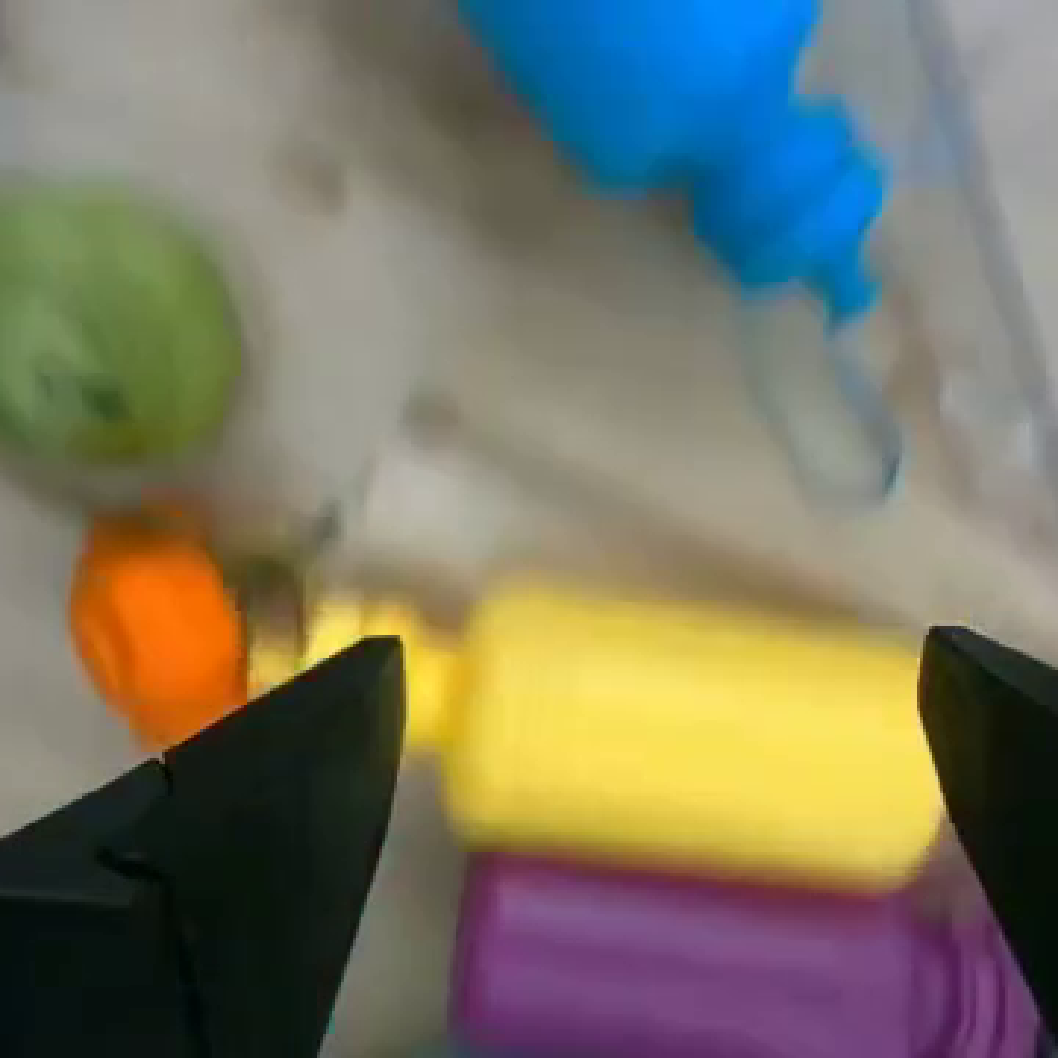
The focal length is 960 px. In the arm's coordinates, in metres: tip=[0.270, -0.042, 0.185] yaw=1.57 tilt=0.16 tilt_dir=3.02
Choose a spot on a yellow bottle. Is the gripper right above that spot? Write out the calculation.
Yellow bottle: pixel (668, 736)
Spot straight below the gripper: (619, 459)
Offset right in the picture ≈ 0.011 m
Offset up in the picture ≈ -0.068 m
Picture right, in the arm's axes = (cos(yaw), sin(yaw)) = (cos(1.57), sin(1.57)) = (0.001, 1.000)
Picture up, in the arm's axes = (-sin(yaw), cos(yaw)) = (-1.000, 0.001)
Move = offset right × picture right + offset up × picture up = 0.011 × (0.001, 1.000) + (-0.068) × (-1.000, 0.001) = (0.068, 0.011) m
Target = tip + move = (0.270, -0.042) + (0.068, 0.011) = (0.338, -0.031) m
Distance to move = √(0.068² + 0.011²) = 0.069 m
Lined up (within 0.02 m)? 0.069 ≥ 0.02, so no
